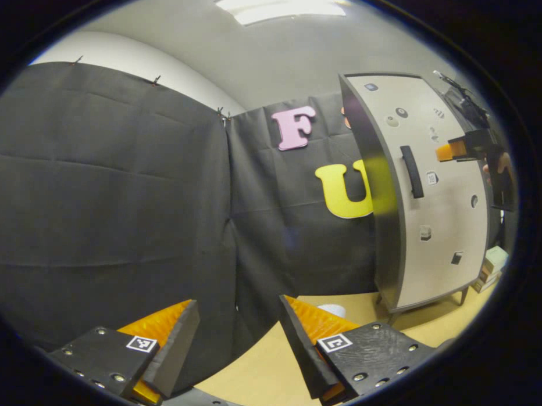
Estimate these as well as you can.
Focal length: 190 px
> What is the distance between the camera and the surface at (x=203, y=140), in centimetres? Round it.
Approximately 102 cm.
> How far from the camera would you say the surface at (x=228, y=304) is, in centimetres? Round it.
Approximately 85 cm.
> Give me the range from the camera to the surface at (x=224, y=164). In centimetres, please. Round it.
Approximately 114 cm.
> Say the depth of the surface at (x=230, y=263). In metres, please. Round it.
Approximately 0.95 m.
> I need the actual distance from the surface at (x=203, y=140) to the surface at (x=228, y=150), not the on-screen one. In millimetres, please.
Approximately 210 mm.
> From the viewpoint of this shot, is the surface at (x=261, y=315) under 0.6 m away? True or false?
False.
